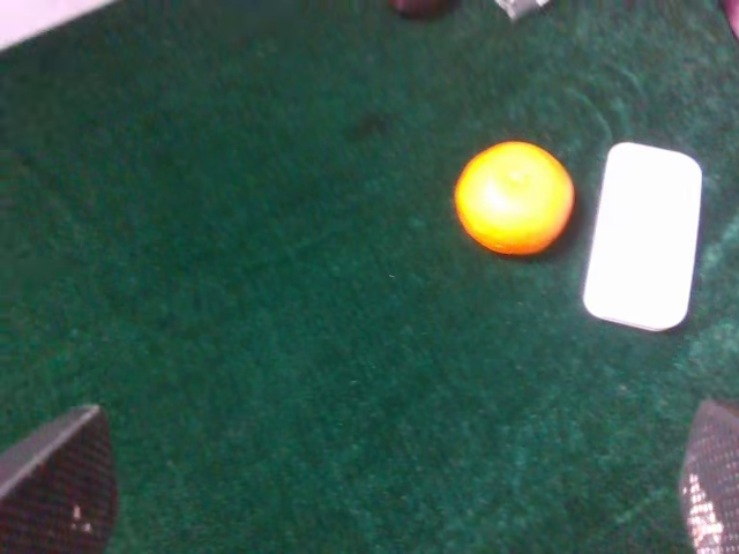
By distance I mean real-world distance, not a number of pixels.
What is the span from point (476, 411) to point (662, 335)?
0.436 feet

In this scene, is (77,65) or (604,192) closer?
(604,192)

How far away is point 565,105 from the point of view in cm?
53.5

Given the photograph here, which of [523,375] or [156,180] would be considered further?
[156,180]

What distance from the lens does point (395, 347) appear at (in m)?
0.47

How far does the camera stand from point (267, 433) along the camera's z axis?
1.494ft

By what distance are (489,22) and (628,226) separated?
206 millimetres

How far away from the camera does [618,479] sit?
1.419ft

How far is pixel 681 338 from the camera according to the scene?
0.46 m

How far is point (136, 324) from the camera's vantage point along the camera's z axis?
19.26 inches

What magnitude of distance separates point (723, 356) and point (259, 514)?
0.31 metres

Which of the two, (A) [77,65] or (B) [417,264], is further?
(A) [77,65]

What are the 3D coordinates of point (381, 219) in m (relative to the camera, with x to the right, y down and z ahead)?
(0.009, -0.039, 0.508)

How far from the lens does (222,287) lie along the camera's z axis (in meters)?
0.50

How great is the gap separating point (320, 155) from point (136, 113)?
5.97 inches

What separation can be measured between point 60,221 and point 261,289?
6.41 inches

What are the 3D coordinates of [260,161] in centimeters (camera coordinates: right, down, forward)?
(-8.2, -8.5, 53.2)

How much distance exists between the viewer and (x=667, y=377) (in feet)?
1.49

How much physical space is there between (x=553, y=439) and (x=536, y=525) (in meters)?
0.05

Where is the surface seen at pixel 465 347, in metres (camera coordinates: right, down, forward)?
(0.065, 0.050, 0.469)

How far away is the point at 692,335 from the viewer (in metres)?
0.46
